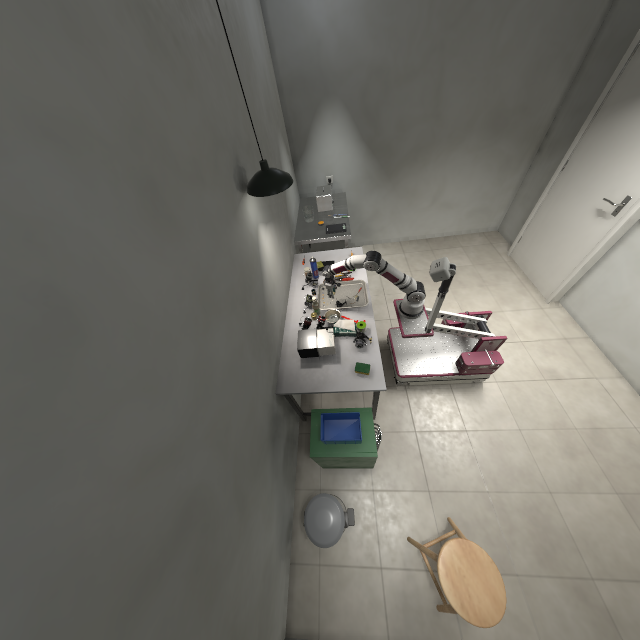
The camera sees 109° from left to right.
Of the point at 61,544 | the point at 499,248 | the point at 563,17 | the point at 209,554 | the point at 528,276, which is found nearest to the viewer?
the point at 61,544

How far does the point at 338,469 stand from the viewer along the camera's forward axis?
1824 millimetres

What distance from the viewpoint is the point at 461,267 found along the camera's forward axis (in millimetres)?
3006

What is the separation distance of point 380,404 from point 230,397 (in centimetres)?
153.3

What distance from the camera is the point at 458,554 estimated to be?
115.5 cm

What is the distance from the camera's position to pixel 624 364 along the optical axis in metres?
1.932

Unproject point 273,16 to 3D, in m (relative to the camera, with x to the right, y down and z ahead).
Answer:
(-0.387, -2.529, 1.902)

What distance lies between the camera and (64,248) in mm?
420

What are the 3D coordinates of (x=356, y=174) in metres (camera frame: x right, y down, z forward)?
(0.450, -1.795, 2.815)

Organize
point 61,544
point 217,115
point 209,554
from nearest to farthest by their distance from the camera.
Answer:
point 61,544
point 209,554
point 217,115

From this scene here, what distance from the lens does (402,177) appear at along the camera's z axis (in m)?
2.834

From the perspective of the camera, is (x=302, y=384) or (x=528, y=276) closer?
(x=302, y=384)

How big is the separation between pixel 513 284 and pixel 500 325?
69.6cm

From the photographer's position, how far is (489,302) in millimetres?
2605

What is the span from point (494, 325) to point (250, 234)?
8.417 ft

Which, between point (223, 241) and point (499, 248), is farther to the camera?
point (499, 248)

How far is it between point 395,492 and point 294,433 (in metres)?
0.864

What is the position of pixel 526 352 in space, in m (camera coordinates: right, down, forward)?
(1.983, 0.312, 2.192)

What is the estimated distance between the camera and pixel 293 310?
75.58 inches

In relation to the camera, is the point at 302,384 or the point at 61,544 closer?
the point at 61,544

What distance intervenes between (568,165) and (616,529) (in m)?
2.911

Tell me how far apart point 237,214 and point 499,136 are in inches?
122.82

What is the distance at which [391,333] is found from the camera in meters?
2.255
